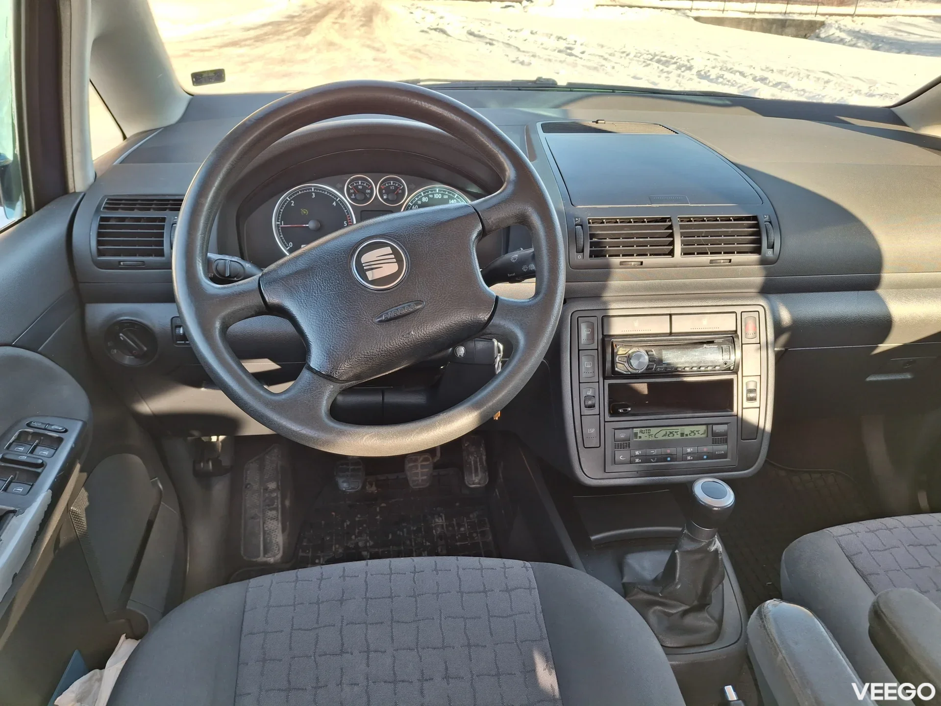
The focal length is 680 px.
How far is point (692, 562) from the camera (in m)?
0.785
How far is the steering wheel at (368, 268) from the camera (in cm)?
69.6
